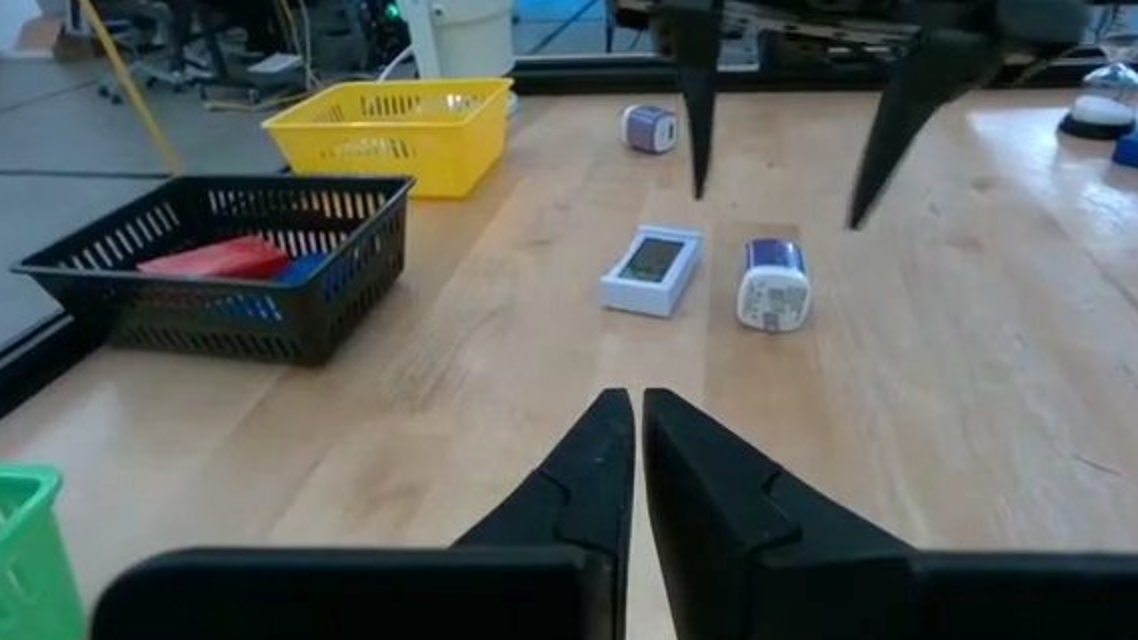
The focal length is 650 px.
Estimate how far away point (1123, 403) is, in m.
0.242
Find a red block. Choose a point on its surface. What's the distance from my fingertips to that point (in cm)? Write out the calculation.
Where the fingertips would meet: pixel (631, 411), depth ≈ 11.0 cm
Red block: pixel (243, 259), depth ≈ 33.0 cm
Ahead = object depth − fingertip depth = 33.0 − 11.0 = 22.0 cm
Right of the fingertips ≈ -17.8 cm
Down from the fingertips ≈ -3.9 cm
Distance = √(ahead² + right² + down²) = √(22.0² + (-17.8)² + (-3.9)²) = 28.6 cm
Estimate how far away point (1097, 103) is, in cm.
45.6
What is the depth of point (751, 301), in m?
0.292
